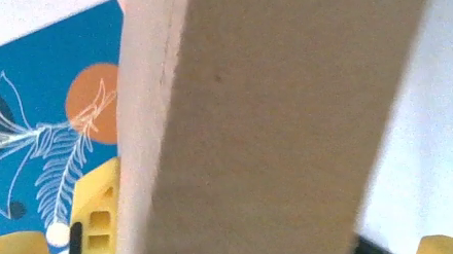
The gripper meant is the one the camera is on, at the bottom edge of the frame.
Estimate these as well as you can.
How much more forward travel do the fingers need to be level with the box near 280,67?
In the pointing direction, the distance still to close between the jaws and the box near 280,67 is 0.8 centimetres.

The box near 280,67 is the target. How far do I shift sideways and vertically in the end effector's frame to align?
The in-plane displacement from the gripper axis to the box near 280,67 amounts to 0.9 centimetres right and 4.3 centimetres up.

